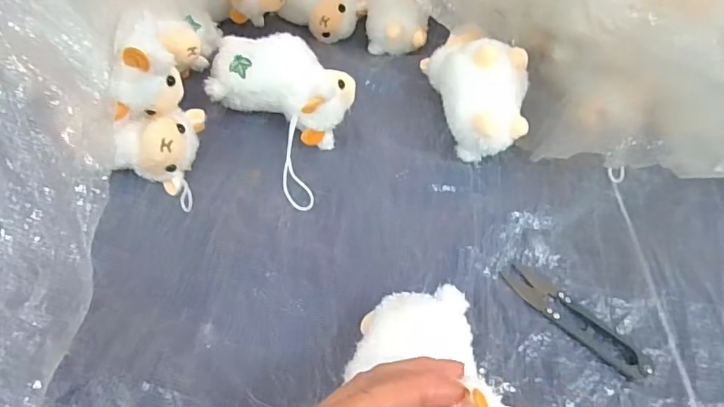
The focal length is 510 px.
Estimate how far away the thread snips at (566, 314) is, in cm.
34.2
